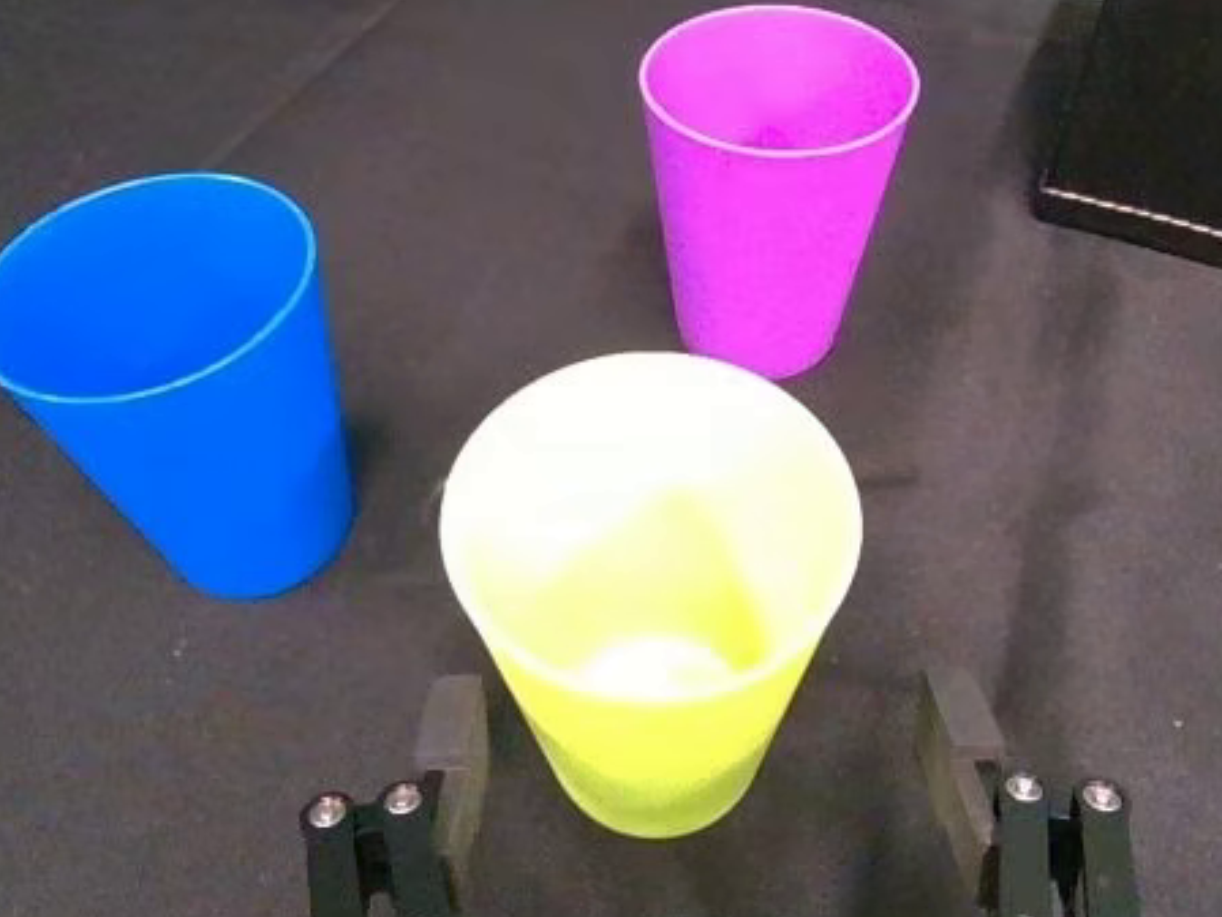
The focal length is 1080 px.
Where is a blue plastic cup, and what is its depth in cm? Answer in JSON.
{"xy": [175, 387], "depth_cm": 18.2}
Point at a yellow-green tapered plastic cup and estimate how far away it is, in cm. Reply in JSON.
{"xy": [651, 589], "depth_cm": 21.9}
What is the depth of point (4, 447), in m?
0.279
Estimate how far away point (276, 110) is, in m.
0.383
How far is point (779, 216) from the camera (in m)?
0.237
